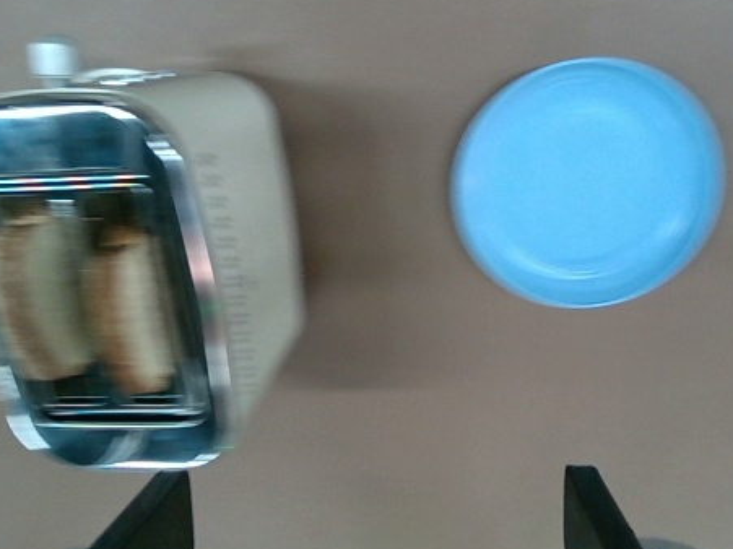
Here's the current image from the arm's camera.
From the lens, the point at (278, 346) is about 50.4 centimetres away.
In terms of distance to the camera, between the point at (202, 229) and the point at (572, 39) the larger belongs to the point at (572, 39).
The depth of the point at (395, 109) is 49.7 centimetres.
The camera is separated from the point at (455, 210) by 51.9 centimetres.
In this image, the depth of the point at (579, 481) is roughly 13.9 centimetres.
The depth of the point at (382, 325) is 57.1 centimetres.
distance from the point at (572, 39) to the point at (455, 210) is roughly 16.1 centimetres
